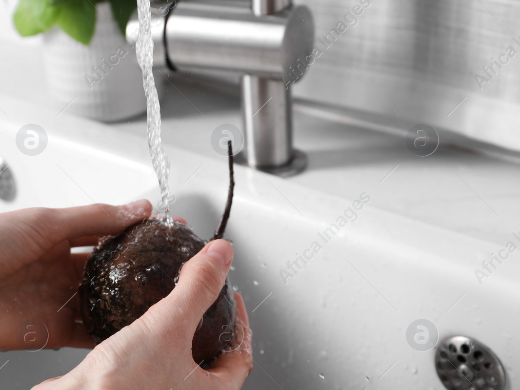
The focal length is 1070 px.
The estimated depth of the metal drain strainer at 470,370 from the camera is 69.2 cm.
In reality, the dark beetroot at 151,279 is 8.8 cm wide.
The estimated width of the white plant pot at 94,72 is 11.0 cm.
